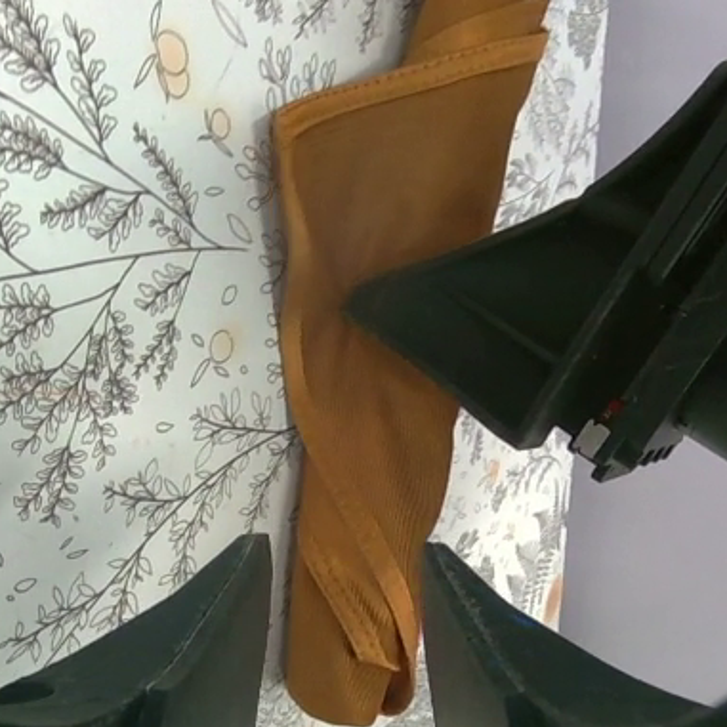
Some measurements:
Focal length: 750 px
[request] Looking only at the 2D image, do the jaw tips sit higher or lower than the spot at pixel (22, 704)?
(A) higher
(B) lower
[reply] A
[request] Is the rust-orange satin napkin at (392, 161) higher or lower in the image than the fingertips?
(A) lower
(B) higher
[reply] B
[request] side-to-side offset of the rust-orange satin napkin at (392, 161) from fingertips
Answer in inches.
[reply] right: 0.5 inches
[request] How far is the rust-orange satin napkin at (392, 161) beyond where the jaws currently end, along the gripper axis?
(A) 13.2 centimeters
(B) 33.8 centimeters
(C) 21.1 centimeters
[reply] A
